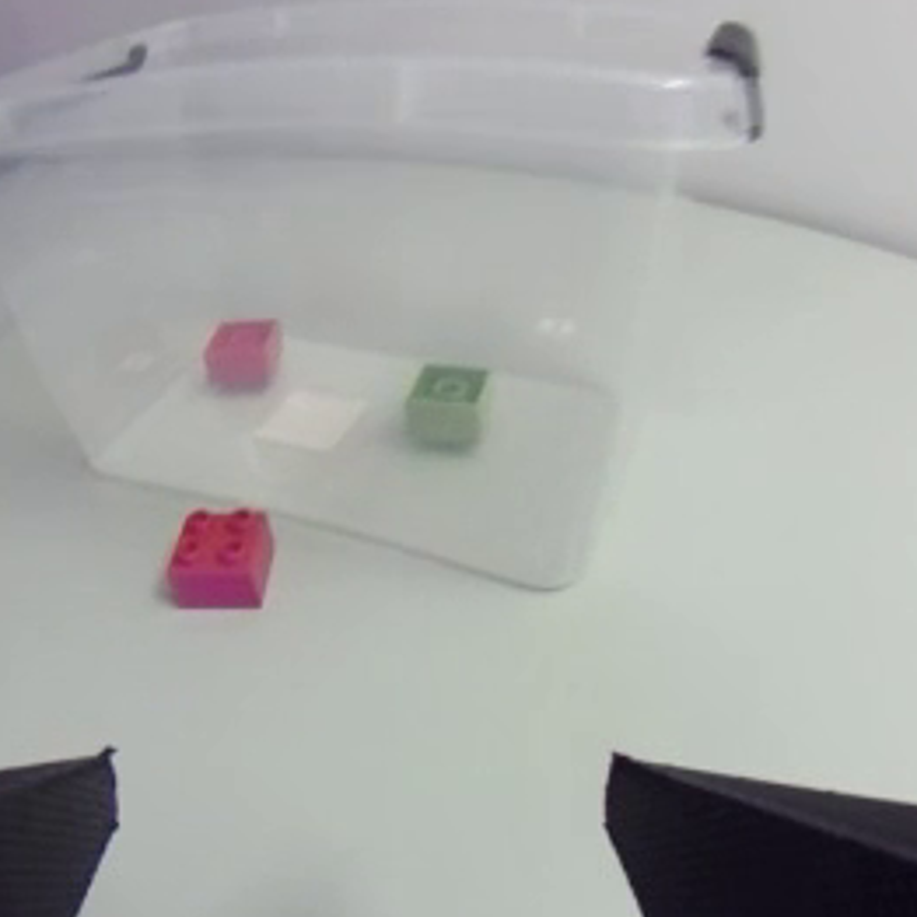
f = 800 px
Q: Splitting the photo down the middle, which half would be safe to throw away if the black clip is needed, right or left?
A: left
Q: After rotating the picture a whole turn, is the red brick at (218, 558) on the right or left of the black clip?
A: left
Q: If rows were numbered upward starting from the bottom edge, which of the red brick at (218, 558) or the black clip would be in a higher-numbered row?
A: the black clip
Q: Scanning upward from the bottom edge of the image, which of the red brick at (218, 558) or the black clip do you hit first?
A: the red brick
Q: If a depth map placed the black clip at the distance where the red brick at (218, 558) really is, would the mapped distance for the black clip be too high or too low?
A: too high
Q: If the image were mirrored left to right before planning, on which side, right or left, would the red brick at (218, 558) appear?
A: right
